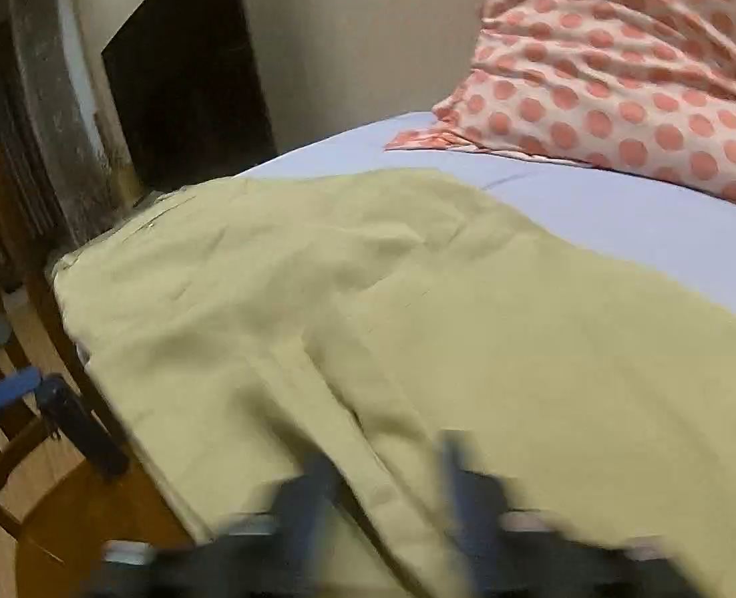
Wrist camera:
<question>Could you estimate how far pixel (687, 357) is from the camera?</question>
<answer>13.7 centimeters.</answer>
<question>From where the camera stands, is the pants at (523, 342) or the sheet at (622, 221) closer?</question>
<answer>The pants.</answer>
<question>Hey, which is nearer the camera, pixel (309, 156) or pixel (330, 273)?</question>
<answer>Pixel (330, 273).</answer>
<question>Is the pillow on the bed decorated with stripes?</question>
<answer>No, the pillow is decorated with polka dots.</answer>
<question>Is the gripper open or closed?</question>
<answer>The gripper is open, with a visible gap between its two fingers.</answer>
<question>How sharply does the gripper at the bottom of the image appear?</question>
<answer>Blurred and out of focus</answer>
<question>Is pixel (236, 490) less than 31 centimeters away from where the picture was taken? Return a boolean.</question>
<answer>True</answer>
